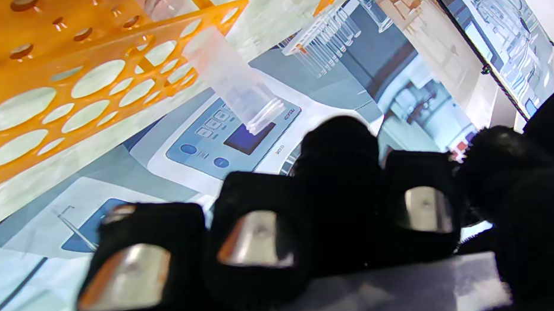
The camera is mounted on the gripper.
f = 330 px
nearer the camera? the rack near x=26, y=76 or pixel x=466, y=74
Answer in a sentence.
Of the rack near x=26, y=76 and pixel x=466, y=74, the camera is closer to the rack near x=26, y=76.
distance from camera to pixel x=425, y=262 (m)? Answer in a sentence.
Seen from the camera, pixel x=425, y=262 lies at a depth of 0.064 metres.
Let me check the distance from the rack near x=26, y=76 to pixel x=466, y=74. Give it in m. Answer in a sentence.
The actual distance between the rack near x=26, y=76 and pixel x=466, y=74 is close to 2.915 metres.
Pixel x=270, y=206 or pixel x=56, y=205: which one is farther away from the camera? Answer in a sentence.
Ranking pixel x=270, y=206 and pixel x=56, y=205 by depth, the farther comes out as pixel x=56, y=205.
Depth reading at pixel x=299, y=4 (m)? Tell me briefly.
The camera's distance to pixel x=299, y=4 comes out to 0.569 metres.
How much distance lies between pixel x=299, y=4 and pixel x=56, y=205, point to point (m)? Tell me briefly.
The straight-line distance between pixel x=299, y=4 and pixel x=56, y=205 is 0.516 metres.
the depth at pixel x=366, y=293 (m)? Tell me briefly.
The camera sees pixel x=366, y=293 at a depth of 0.058 metres.
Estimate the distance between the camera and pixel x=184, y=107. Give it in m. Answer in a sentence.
In this image, the depth of pixel x=184, y=107 is roughly 0.741 metres.
